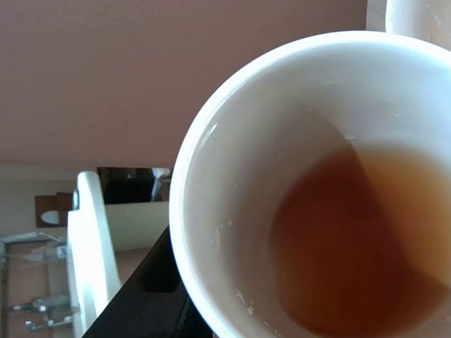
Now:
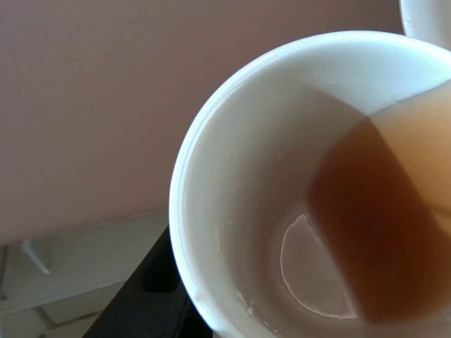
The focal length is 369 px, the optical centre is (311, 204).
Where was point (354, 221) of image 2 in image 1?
[303, 205]
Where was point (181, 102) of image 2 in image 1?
[97, 50]
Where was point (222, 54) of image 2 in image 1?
[160, 13]
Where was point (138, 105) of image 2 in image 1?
[40, 37]
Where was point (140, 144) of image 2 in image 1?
[30, 84]
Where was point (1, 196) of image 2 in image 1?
out of view
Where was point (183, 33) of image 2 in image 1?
out of view
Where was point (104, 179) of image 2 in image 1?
out of view
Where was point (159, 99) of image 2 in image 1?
[70, 38]
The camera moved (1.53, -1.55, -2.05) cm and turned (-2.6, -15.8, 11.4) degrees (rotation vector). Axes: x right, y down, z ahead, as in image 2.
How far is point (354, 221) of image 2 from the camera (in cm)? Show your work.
In image 1: (303, 205)
Lens distortion: small
Without the rotation = (303, 205) rotated by (2.6, 15.8, -11.4) degrees = (405, 179)
Shift in x = 405 - 354 = 51 px
Pixels from centre = 405 - 311 = 94 px
Depth = (focal length * move right - pixels from centre * move ahead) / shift = (369 * 1.53 - 94 * (-2.05)) / 51 = (564.57 - (-192.7)) / 51 = 757.27 / 51 = 14.8 cm
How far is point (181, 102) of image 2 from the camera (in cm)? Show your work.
In image 1: (97, 50)
Lens distortion: small
Without the rotation = (97, 50) rotated by (2.6, 15.8, -11.4) degrees = (190, 81)
Shift in y = 81 - 102 = -21 px
Pixels from centre = 81 - 204 = -123 px
Depth = (focal length * move down - pixels from centre * move ahead) / shift = (369 * (-1.55) - (-123) * (-2.05)) / (-21) = (-571.95 - 252.15) / (-21) = -824.1 / (-21) = 39.2 cm
